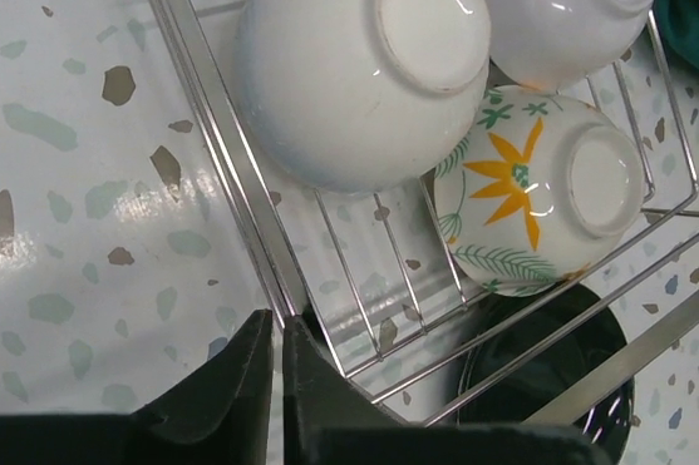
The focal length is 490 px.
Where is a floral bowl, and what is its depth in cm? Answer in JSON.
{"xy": [538, 193], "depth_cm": 22.5}
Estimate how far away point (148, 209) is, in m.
0.23
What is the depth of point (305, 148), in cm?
19.4
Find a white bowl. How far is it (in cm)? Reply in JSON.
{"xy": [363, 38], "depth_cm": 17.2}
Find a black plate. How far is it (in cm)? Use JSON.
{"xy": [525, 391], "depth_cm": 30.5}
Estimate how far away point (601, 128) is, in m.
0.24
